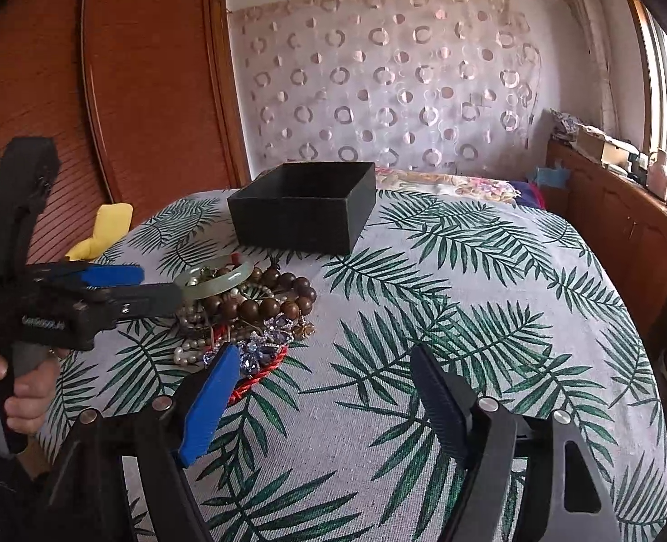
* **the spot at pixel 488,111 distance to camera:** 154 centimetres.
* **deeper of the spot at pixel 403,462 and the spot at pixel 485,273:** The spot at pixel 485,273.
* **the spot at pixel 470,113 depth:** 160 centimetres.
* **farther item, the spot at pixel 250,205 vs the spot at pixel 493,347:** The spot at pixel 250,205.
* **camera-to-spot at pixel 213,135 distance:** 119 centimetres.
